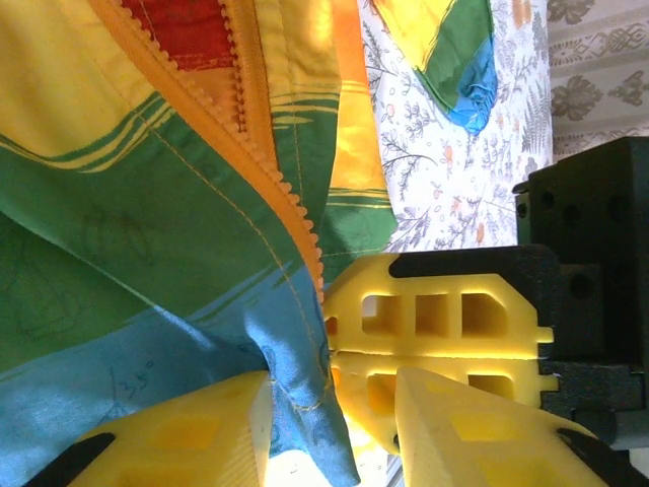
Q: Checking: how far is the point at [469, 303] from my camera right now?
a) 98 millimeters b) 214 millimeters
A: a
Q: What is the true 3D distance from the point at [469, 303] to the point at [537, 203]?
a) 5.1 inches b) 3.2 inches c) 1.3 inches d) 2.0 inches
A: d
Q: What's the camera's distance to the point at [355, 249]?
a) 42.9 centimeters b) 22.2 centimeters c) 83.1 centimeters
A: b
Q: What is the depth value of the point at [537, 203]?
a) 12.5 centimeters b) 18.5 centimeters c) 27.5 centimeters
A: a
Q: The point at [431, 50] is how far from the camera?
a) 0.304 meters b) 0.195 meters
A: a
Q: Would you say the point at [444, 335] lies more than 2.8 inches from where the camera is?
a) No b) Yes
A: b
